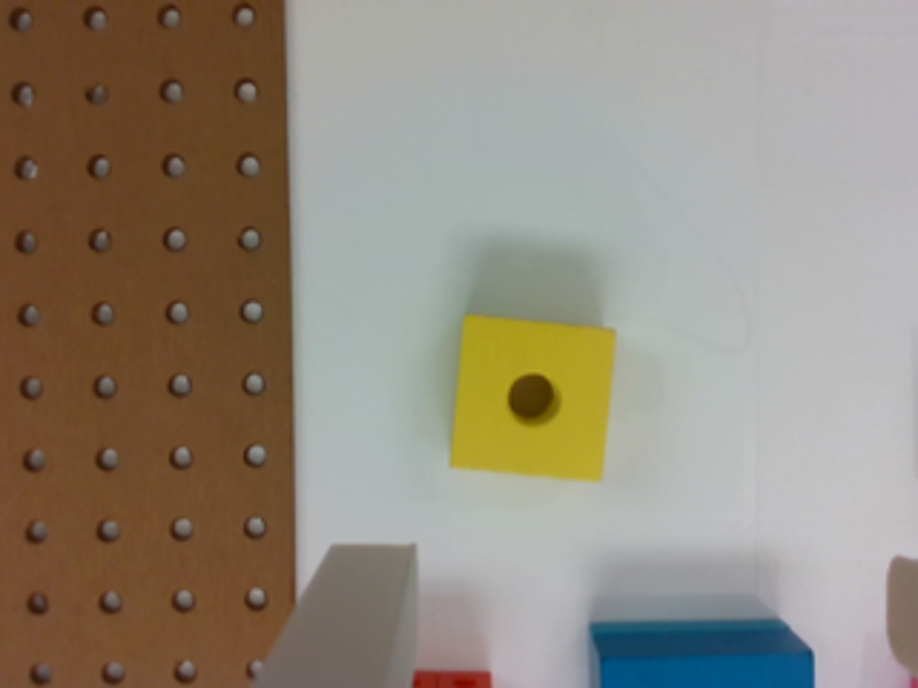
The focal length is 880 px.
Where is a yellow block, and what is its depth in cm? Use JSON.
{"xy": [535, 394], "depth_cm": 29.1}
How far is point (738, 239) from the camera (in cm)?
30.3
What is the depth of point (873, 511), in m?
0.302
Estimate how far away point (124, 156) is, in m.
0.302
